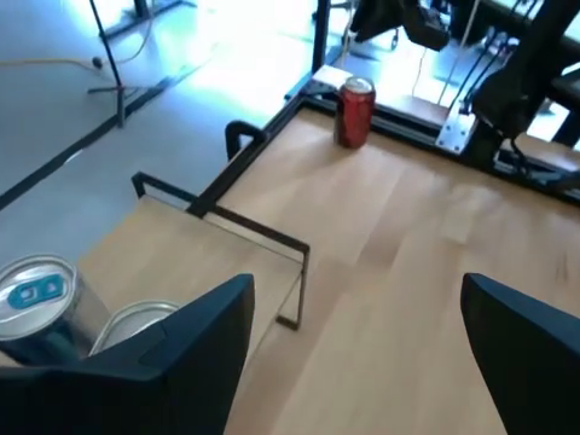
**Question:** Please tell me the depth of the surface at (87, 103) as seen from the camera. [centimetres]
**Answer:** Looks like 218.2 centimetres.

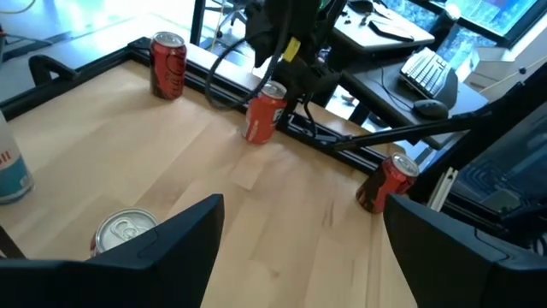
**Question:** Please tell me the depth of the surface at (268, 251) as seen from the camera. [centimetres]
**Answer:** Looks like 42.9 centimetres.

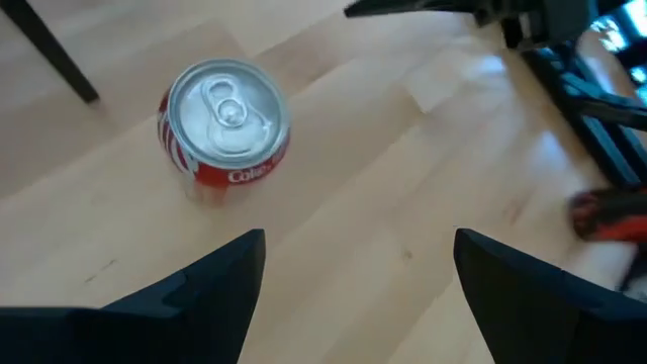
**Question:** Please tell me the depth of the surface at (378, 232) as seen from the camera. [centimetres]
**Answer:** Looks like 31.0 centimetres.

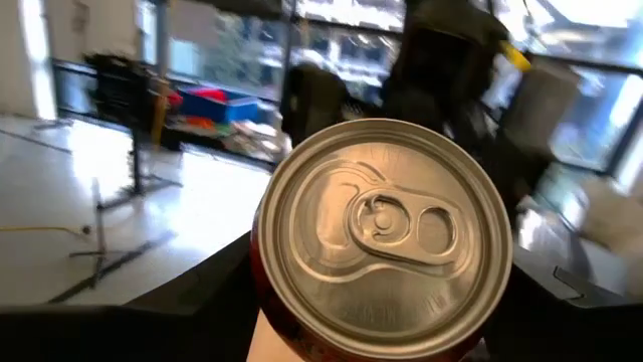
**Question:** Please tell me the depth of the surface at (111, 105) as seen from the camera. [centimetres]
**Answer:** Looks like 224.9 centimetres.

